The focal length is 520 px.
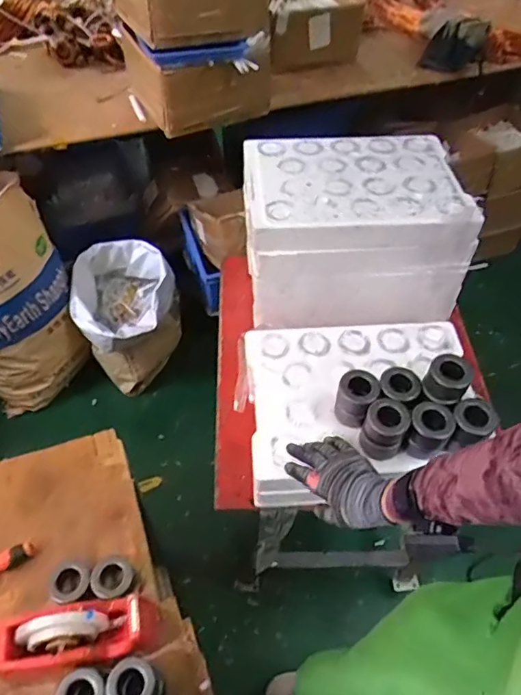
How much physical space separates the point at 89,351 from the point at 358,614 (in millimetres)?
1099

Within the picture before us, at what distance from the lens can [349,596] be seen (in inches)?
52.85

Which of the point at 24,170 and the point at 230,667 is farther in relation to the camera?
the point at 24,170

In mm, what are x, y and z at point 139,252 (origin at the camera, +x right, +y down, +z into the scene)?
(-382, -300, 1634)

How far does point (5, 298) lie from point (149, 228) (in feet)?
2.268

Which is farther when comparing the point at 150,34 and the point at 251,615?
the point at 251,615

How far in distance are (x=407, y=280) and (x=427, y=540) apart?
1.586 ft

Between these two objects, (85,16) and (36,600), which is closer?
(36,600)

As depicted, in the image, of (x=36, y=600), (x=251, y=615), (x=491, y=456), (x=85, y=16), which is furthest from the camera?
(x=85, y=16)

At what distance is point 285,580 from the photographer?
4.493 ft

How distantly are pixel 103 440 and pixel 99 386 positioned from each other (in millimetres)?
810

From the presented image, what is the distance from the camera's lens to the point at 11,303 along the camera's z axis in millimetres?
1391

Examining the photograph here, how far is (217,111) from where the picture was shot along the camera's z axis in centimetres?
136.6

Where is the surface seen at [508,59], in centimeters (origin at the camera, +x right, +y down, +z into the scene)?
(80.0, -92.8, 167.8)

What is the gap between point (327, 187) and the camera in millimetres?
895

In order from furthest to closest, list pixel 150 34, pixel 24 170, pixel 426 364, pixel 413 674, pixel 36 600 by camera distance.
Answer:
1. pixel 24 170
2. pixel 150 34
3. pixel 426 364
4. pixel 36 600
5. pixel 413 674

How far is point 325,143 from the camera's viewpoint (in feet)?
3.202

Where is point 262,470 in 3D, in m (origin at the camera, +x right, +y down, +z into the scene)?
(0.003, 0.184, 0.773)

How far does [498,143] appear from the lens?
1.818 metres

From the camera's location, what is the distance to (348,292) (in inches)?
36.76

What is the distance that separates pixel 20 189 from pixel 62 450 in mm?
839

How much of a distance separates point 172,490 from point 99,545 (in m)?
0.722

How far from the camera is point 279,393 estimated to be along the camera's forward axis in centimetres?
85.1
